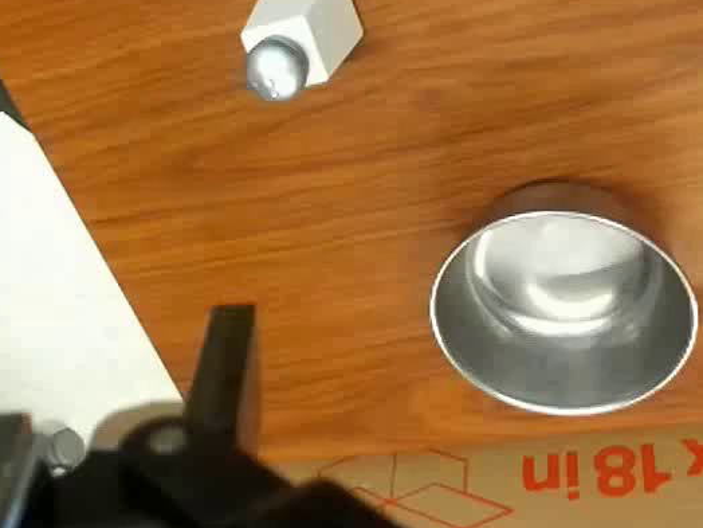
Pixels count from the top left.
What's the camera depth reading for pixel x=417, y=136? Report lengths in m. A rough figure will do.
about 0.47 meters

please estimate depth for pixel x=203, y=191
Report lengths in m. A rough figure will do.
about 0.52 meters

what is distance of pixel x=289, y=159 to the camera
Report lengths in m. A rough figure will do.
about 0.50 meters

